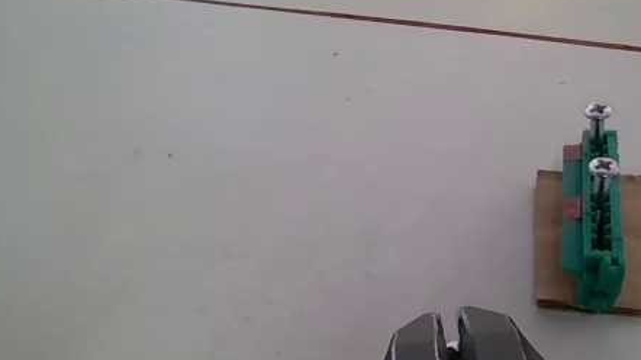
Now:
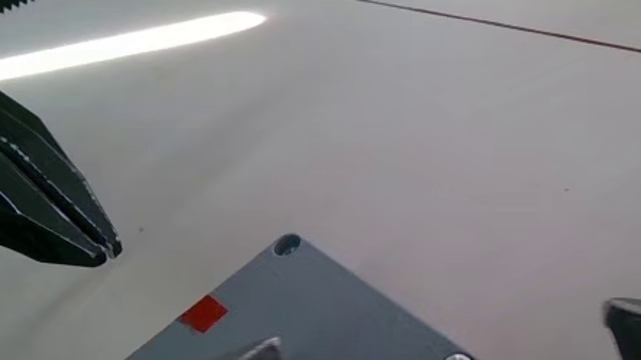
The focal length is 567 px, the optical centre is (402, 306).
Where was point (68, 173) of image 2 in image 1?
out of view
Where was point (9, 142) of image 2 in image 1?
moved
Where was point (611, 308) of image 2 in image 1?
on the gripper
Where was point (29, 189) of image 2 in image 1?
out of view
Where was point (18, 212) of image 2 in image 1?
out of view
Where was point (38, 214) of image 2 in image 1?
out of view
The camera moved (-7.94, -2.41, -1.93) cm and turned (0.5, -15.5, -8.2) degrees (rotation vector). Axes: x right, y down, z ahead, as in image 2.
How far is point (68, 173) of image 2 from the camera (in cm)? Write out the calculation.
In image 1: out of view, so can't triangulate
Depth ≈ 14.3 cm
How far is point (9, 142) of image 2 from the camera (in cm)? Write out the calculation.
In image 1: it moved, so can't triangulate
Depth ≈ 13.0 cm
